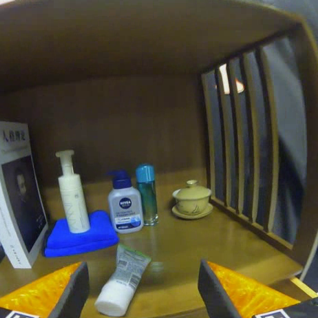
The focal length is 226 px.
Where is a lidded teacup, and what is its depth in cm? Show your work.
Position in the image: (192, 199)
Endpoints: (173, 199), (209, 199)
Size in the image = 209 − 173 = 36 px
Actual size ≈ 7.6 cm
Depth = focal length × actual size / size in the image = 226 × 7.6 / 36 = 47.7 cm
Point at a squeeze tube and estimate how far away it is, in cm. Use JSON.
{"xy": [122, 281], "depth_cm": 22.9}
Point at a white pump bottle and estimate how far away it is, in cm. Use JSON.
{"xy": [72, 193], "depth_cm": 39.5}
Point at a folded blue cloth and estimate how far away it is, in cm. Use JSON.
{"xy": [82, 239], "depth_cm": 36.4}
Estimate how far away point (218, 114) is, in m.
0.509
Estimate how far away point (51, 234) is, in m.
0.374
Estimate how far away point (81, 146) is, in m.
0.495
